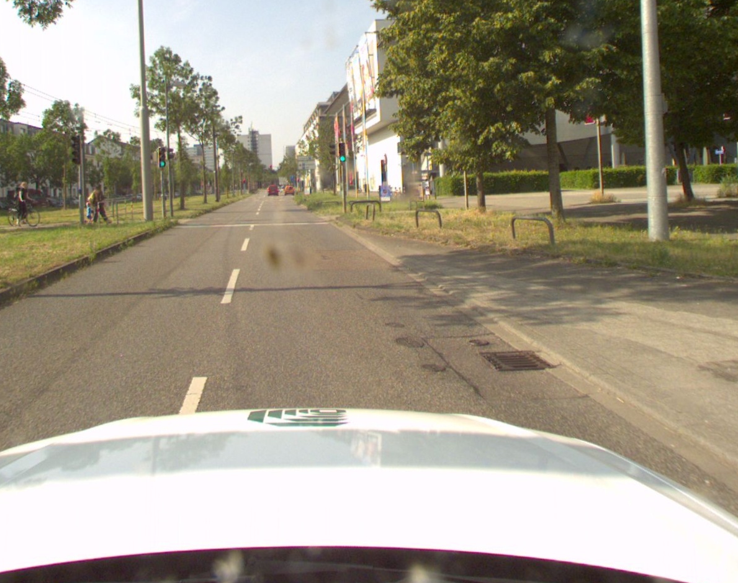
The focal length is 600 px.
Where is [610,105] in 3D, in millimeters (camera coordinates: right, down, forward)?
(5387, -4217, 13984)

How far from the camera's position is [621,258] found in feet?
32.4

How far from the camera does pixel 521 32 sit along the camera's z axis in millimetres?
12642

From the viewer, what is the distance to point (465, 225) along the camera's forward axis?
16757 millimetres

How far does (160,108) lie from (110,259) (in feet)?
75.3

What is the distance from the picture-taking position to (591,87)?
13.4 m

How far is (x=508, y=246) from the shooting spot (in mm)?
11940

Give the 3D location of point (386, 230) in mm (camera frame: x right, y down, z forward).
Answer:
(381, -1677, 16608)

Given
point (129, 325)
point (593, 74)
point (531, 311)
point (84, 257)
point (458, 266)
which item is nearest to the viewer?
point (129, 325)

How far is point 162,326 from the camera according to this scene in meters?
6.60

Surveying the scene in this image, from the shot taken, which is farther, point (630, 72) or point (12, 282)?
point (630, 72)

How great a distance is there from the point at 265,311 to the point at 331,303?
908 millimetres

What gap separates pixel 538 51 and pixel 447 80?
2.14 metres

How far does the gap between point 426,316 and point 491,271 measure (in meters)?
3.08

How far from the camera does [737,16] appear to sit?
1255cm

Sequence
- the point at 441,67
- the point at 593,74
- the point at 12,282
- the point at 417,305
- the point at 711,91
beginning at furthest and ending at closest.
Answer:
the point at 711,91
the point at 593,74
the point at 441,67
the point at 12,282
the point at 417,305

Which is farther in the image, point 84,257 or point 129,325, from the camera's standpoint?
point 84,257

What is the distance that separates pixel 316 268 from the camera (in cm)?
1076

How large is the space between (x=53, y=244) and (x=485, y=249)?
10.1 m

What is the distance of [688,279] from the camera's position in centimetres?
847

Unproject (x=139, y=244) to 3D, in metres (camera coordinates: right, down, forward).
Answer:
(-6.14, -1.19, 15.35)

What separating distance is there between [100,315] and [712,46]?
13243 mm
